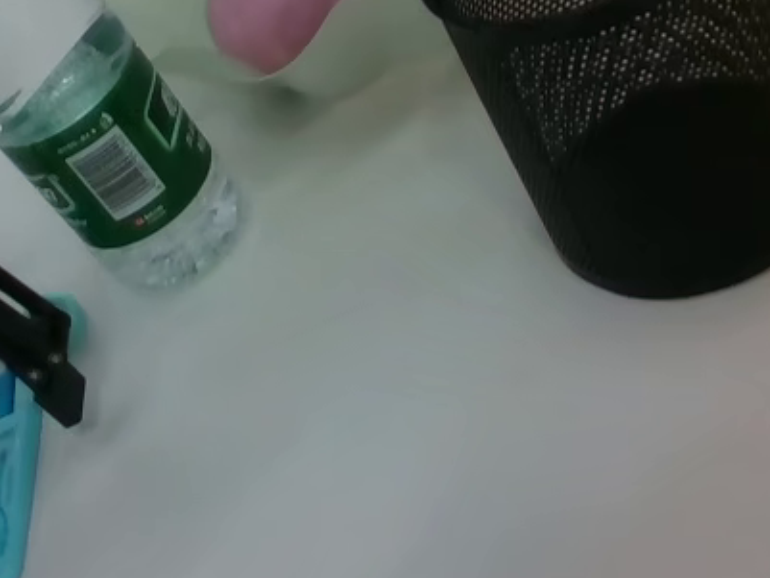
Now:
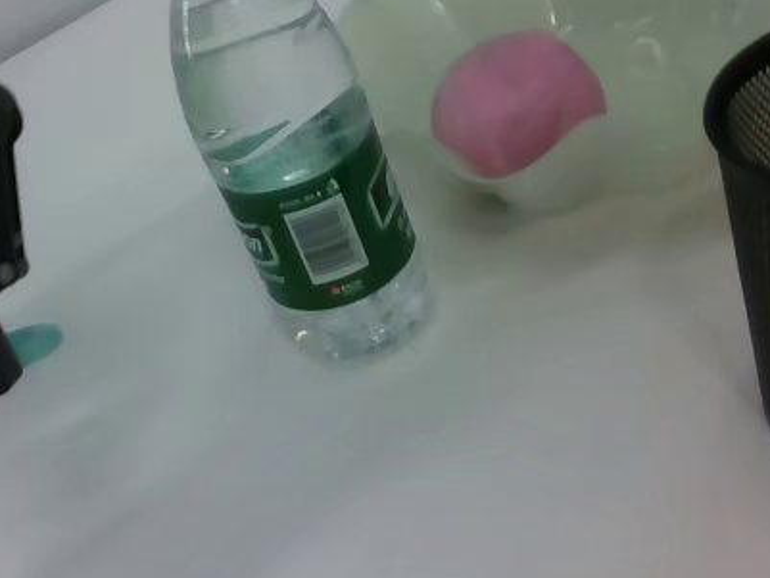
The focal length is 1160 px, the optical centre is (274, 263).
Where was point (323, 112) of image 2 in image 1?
[76, 48]
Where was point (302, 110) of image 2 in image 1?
[53, 52]
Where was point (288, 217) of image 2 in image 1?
[71, 161]
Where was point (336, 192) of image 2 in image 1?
[112, 125]
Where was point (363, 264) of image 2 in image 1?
[160, 188]
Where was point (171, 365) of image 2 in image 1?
hidden
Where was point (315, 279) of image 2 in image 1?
[116, 215]
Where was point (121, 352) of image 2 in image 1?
out of view
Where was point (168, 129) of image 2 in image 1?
out of view
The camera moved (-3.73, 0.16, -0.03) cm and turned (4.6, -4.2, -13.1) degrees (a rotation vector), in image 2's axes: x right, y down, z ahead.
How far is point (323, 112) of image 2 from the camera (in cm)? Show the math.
In image 1: (76, 48)
Lens distortion: small
Corrected for the turn = (76, 48) rotated by (-4.6, 4.2, 13.1) degrees = (206, 115)
Disparity in x = 206 - 323 = -117 px
Pixels from centre = 206 - 274 = -68 px
Depth = (focal length * move right - pixels from centre * move ahead) / disparity = (1160 * (-3.73) - (-68) * (-0.03)) / (-117) = (-4326.8 - 2.04) / (-117) = -4328.84 / (-117) = 37.0 cm
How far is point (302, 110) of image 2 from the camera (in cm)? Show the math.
In image 1: (53, 52)
Lens distortion: small
Corrected for the turn = (53, 52) rotated by (-4.6, 4.2, 13.1) degrees = (183, 114)
Disparity in x = 183 - 302 = -119 px
Pixels from centre = 183 - 274 = -91 px
Depth = (focal length * move right - pixels from centre * move ahead) / disparity = (1160 * (-3.73) - (-91) * (-0.03)) / (-119) = (-4326.8 - 2.73) / (-119) = -4329.53 / (-119) = 36.4 cm
